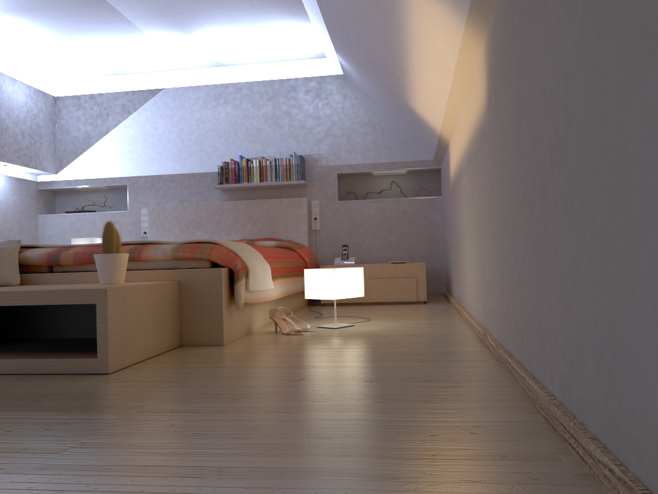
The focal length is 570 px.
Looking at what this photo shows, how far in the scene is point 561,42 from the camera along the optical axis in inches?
45.6

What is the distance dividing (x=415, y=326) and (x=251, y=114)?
3425 mm

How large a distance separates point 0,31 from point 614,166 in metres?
5.32

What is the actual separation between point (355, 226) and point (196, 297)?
3.10 meters

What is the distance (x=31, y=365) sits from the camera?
2070mm

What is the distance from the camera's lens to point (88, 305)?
2.63 meters

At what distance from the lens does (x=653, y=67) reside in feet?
2.41

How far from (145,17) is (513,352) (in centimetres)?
409

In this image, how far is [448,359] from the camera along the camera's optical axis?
2.11 m

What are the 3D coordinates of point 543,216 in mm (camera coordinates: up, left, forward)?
(73, -513, 1361)

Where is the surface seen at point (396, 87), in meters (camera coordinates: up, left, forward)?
(1.19, -0.50, 4.23)

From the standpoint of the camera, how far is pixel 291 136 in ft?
18.7

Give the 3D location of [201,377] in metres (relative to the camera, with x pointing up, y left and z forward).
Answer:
(-0.44, 0.43, 1.92)

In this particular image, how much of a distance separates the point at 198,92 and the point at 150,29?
106 cm

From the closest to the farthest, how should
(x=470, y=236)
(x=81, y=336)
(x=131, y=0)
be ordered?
1. (x=81, y=336)
2. (x=470, y=236)
3. (x=131, y=0)

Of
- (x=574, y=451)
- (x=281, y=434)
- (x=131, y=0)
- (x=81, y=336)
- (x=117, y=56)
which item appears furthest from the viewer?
(x=117, y=56)

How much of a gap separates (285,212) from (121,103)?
213cm

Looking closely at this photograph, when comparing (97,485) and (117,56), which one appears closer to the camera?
(97,485)

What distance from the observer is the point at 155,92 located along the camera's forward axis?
5.92 metres

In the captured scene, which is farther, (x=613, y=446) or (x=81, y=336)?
(x=81, y=336)

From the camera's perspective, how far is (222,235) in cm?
568

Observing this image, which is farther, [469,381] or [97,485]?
[469,381]

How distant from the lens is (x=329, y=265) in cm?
512
